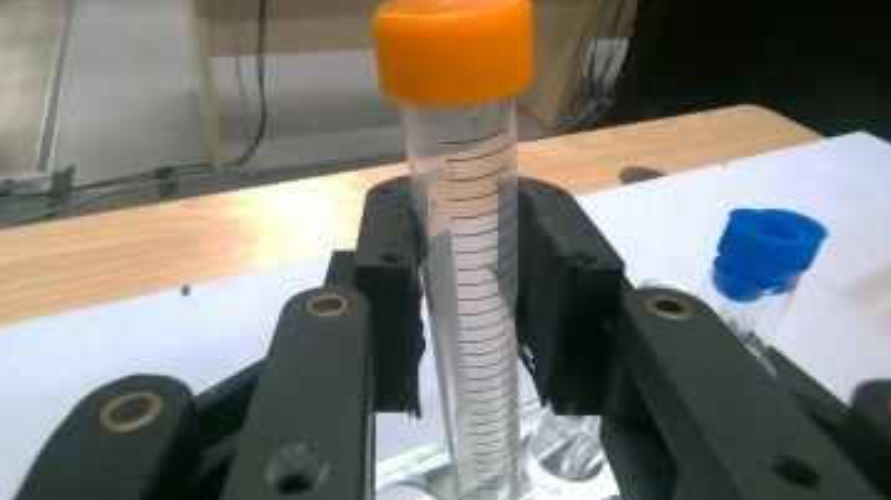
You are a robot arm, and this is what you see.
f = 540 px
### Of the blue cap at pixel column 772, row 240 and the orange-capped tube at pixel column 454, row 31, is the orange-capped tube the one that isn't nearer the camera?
No

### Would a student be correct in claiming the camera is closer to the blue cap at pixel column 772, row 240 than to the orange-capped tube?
No

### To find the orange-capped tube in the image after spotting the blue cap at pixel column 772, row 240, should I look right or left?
Left

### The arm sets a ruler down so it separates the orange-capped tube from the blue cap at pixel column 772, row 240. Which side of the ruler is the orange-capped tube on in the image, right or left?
Left

